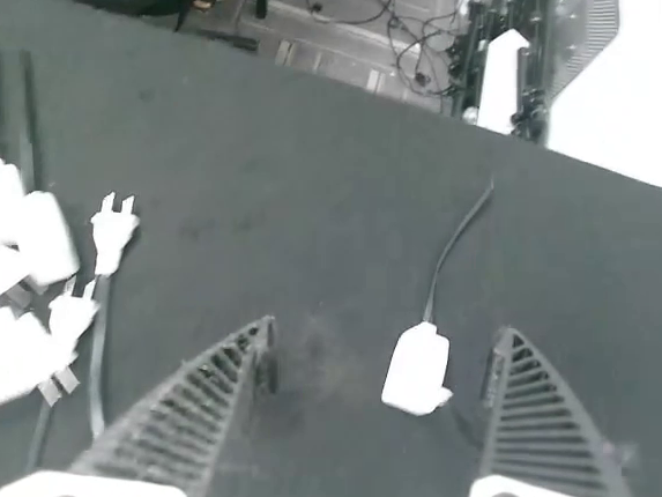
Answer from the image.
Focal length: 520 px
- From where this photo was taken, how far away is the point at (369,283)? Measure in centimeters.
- 35.7cm
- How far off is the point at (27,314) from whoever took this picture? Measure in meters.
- 0.315m
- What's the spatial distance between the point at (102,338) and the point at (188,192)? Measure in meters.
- 0.109m
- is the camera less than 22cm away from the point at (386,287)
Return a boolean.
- False
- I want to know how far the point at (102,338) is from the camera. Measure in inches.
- 12.5in
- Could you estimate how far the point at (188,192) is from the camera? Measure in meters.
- 0.355m
